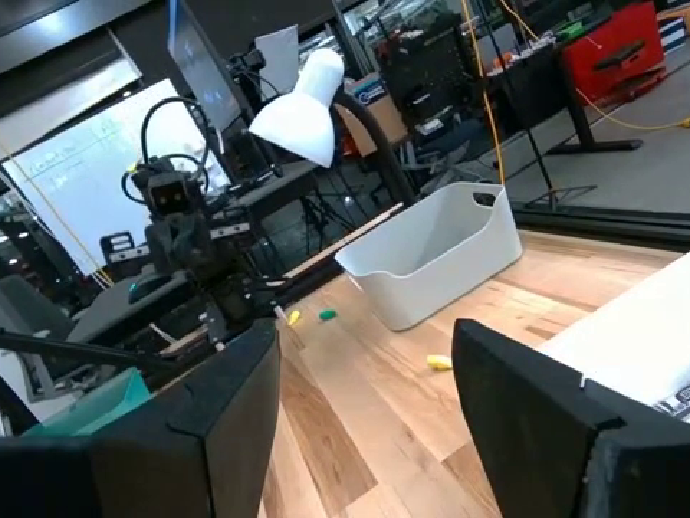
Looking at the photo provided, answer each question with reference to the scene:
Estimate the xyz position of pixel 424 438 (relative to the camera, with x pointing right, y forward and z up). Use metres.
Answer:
(0.060, 0.356, -0.136)

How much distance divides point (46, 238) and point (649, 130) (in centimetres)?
408.5

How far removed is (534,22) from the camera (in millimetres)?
3142

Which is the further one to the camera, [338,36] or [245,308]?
[338,36]

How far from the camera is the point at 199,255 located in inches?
21.83

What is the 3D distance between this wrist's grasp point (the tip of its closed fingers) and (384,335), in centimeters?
42.1

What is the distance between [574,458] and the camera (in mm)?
64

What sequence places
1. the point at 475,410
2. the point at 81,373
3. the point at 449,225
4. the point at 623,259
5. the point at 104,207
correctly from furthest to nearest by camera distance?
the point at 104,207
the point at 81,373
the point at 449,225
the point at 623,259
the point at 475,410

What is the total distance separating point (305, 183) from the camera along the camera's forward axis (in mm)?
1163

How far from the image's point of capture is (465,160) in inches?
145.38

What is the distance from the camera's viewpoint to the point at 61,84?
3123 mm

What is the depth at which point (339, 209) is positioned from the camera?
3.514 metres

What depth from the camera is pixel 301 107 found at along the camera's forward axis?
64.5 cm

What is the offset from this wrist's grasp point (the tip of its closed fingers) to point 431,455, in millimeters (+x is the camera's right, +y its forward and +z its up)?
(56, 228, -123)

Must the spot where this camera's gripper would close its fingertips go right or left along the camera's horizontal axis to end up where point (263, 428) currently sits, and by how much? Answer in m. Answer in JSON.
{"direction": "left", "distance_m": 0.022}

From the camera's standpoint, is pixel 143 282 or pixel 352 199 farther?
pixel 352 199

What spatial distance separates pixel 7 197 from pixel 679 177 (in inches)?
160.59

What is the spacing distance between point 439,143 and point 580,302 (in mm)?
2156

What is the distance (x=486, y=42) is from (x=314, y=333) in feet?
8.664

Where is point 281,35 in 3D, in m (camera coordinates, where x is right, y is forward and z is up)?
(-0.424, 3.051, 1.476)

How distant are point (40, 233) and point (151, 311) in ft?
9.138

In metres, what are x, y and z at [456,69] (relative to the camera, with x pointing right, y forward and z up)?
(0.563, 2.375, 0.959)

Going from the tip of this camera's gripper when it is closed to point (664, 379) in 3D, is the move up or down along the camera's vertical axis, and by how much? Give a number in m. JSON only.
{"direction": "down", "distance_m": 0.052}

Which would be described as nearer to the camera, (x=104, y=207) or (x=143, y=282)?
(x=143, y=282)

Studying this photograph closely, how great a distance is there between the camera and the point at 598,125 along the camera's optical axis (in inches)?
133.46

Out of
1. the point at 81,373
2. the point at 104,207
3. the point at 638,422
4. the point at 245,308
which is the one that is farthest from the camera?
the point at 104,207

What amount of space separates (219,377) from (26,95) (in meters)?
3.861
